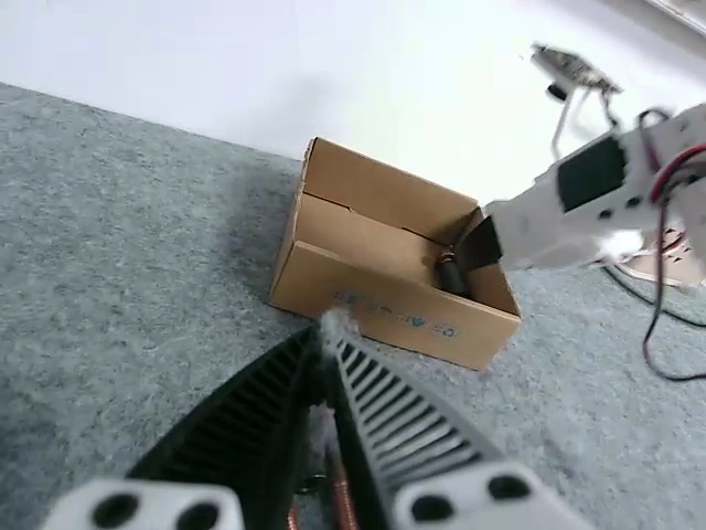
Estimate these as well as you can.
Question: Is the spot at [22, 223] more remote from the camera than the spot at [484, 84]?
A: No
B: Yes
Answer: A

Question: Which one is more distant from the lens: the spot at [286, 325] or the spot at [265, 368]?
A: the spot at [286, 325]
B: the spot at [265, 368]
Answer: A

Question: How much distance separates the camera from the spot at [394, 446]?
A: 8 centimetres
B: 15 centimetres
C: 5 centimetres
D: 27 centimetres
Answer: A

